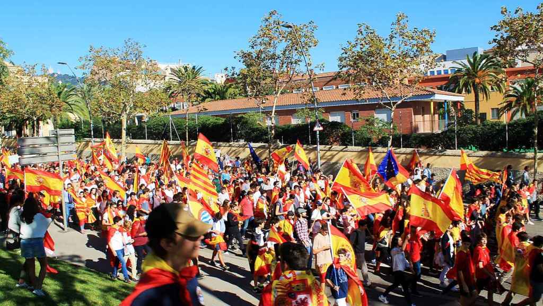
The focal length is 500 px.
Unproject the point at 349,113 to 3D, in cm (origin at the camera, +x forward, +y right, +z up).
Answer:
(3656, 563, 286)

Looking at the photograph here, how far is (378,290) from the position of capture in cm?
980

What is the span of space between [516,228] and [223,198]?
8.05 meters

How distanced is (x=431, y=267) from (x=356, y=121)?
24810 mm

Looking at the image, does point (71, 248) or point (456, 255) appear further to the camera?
point (71, 248)

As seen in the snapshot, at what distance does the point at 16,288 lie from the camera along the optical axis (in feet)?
26.0

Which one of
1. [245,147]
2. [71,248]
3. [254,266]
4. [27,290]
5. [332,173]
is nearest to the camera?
[27,290]

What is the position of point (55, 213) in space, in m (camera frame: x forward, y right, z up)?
(17.36, -7.42, -2.09)

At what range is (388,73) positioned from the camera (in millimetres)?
22281

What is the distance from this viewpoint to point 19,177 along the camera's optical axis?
1655cm

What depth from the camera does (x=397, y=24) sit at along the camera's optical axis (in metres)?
22.1

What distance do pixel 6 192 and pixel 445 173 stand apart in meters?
18.0

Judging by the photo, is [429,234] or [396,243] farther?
[429,234]

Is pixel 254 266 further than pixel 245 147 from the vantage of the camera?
No

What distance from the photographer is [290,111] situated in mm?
40844

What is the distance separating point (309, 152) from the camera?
95.0 feet

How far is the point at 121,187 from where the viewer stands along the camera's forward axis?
618 inches

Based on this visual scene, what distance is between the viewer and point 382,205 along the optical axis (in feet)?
37.1

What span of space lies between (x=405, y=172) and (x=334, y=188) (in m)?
5.15

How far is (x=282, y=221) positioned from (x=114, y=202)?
4.68m

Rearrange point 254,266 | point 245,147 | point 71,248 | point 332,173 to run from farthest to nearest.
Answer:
point 245,147, point 332,173, point 71,248, point 254,266

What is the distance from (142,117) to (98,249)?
42180 mm

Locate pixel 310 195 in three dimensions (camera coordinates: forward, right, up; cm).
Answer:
(1517, 117, -128)
